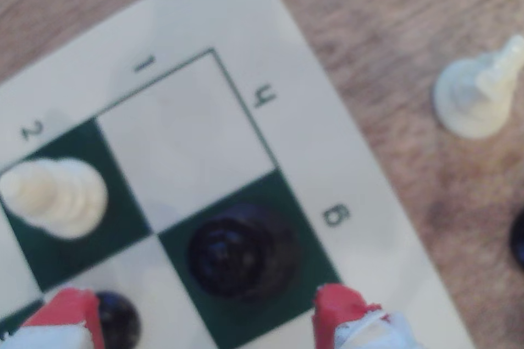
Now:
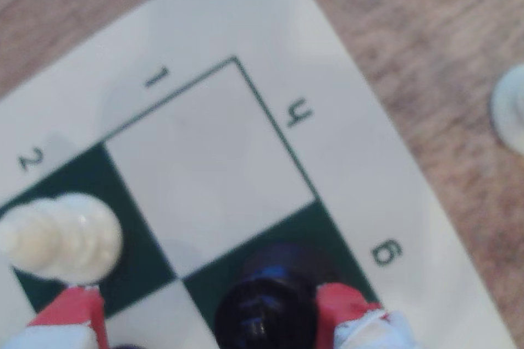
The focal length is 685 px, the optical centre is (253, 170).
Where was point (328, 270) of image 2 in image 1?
[284, 229]
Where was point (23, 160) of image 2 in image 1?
[25, 131]
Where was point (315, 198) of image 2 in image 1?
[275, 168]
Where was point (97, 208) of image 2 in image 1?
[88, 172]
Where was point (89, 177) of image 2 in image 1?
[82, 147]
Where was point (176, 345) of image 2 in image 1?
[149, 292]
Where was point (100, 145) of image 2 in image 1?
[93, 120]
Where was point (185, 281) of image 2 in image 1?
[160, 235]
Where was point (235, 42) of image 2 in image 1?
[213, 36]
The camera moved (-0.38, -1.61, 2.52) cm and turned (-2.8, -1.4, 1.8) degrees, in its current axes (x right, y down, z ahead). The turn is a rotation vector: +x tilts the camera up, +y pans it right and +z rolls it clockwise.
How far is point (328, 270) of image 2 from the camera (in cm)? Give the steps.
Match in image 1: (284, 229)
Lens distortion: small
With the camera's turn undone = (284, 229) rotated by (2.8, 1.4, -1.8) degrees = (302, 194)
Parallax in y = 194 − 270 = -76 px
Pixels from centre = 194 − 170 = 24 px
Depth = (focal length × move down − pixels from centre × move ahead) ÷ parallax = (685 × (-1.61) − 24 × 2.52) ÷ (-76) = (-1102.85 − 60.48) ÷ (-76) = -1163.33 ÷ (-76) = 15.3 cm
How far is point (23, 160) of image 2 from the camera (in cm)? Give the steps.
Match in image 1: (25, 131)
Lens distortion: too large to triangulate
Depth ≈ 16.4 cm
